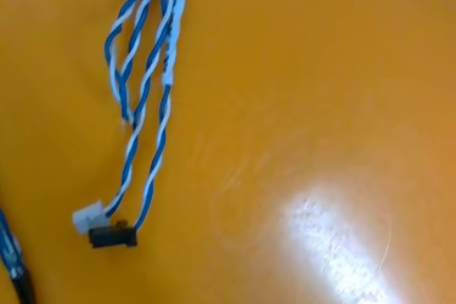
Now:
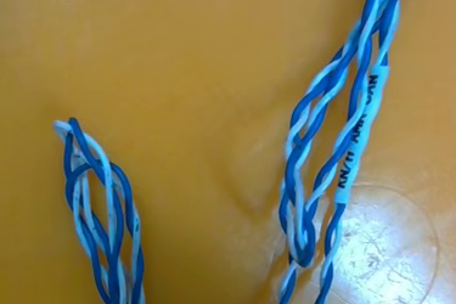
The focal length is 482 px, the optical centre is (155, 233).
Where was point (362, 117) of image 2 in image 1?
[172, 15]
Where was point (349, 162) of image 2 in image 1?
[167, 50]
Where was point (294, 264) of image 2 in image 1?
[136, 131]
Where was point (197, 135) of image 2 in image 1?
[56, 32]
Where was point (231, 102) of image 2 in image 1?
[79, 7]
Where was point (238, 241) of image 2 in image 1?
[94, 115]
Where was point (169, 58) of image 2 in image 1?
out of view
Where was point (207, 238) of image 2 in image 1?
[70, 113]
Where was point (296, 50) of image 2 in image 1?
out of view
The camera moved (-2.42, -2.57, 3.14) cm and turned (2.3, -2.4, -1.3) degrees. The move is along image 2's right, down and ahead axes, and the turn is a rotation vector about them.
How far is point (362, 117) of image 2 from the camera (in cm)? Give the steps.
Same point in image 1: (172, 15)
Lens distortion: small
Without the rotation = (172, 15) rotated by (-2.3, 2.4, 1.3) degrees = (196, 38)
Disparity in x = 196 - 362 = -166 px
Pixels from centre = 196 - 155 = 41 px
Depth = (focal length * move right - pixels from centre * move ahead) / disparity = (482 * (-2.42) - 41 * 3.14) / (-166) = (-1166.44 - 128.74) / (-166) = -1295.18 / (-166) = 7.8 cm
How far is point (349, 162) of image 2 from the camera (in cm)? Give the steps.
Same point in image 1: (167, 50)
Lens distortion: small
Without the rotation = (167, 50) rotated by (-2.3, 2.4, 1.3) degrees = (191, 72)
Disparity in x = 191 - 349 = -158 px
Pixels from centre = 191 - 155 = 36 px
Depth = (focal length * move right - pixels from centre * move ahead) / disparity = (482 * (-2.42) - 36 * 3.14) / (-158) = (-1166.44 - 113.04) / (-158) = -1279.48 / (-158) = 8.1 cm
